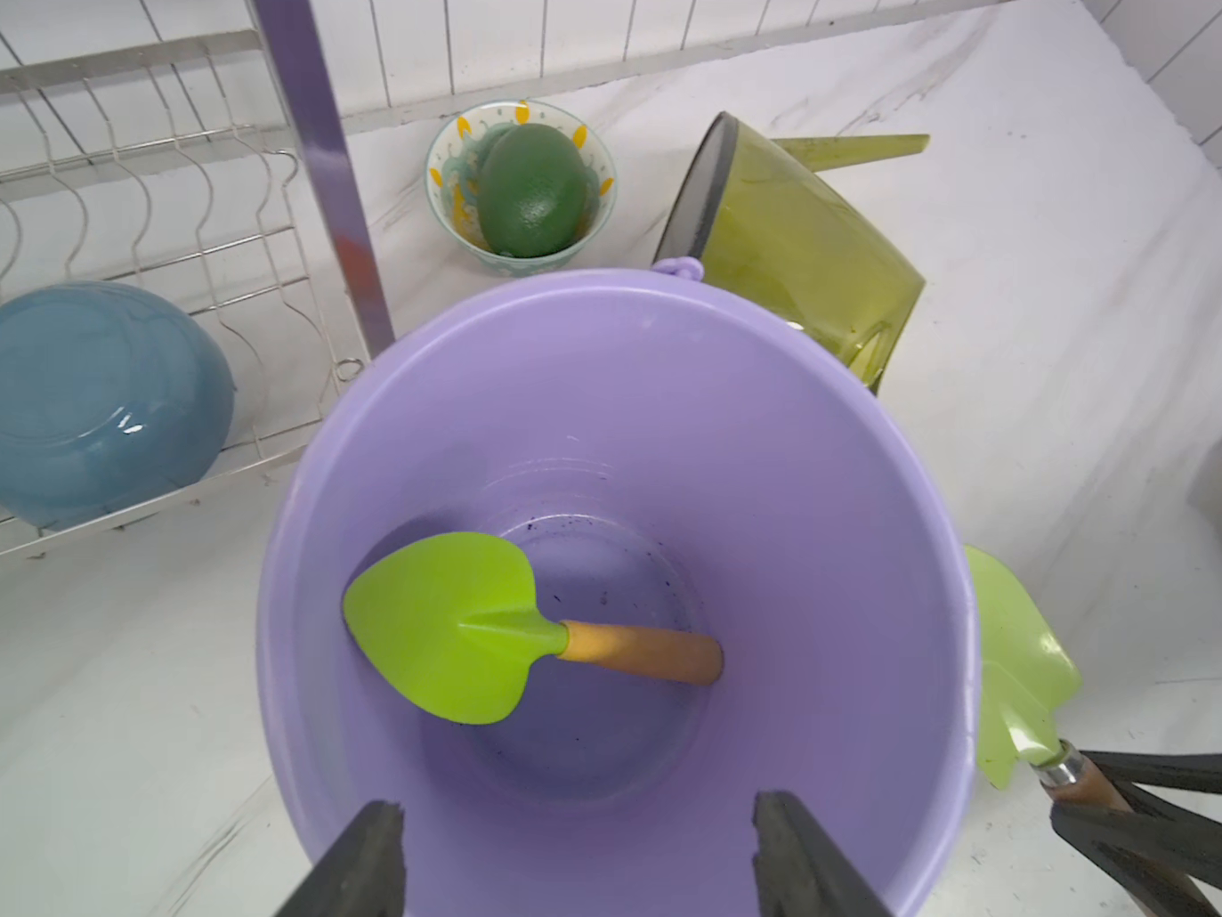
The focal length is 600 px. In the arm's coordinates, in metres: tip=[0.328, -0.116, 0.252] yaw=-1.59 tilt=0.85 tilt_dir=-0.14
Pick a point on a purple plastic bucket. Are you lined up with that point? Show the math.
Purple plastic bucket: at (830, 501)
Going straight down, the gripper lands at: (501, 758)
Error right in the image ≈ 0.109 m
Error up in the image ≈ 0.083 m
Image right, in the arm's axes = (cos(yaw), sin(yaw)) = (cos(-1.59), sin(-1.59)) = (-0.019, -1.000)
Image up, in the arm's axes = (-sin(yaw), cos(yaw)) = (1.000, -0.019)
Move = error right * image right + error up * image up = 0.109 * (-0.019, -1.000) + 0.083 * (1.000, -0.019) = (0.081, -0.111) m
Target = tip + move = (0.328, -0.116) + (0.081, -0.111) = (0.409, -0.227) m
Distance to move = sqrt(0.081^2 + (-0.111)^2) = 0.137 m
Lined up (within 0.02 m)? 0.137 >= 0.02, so no
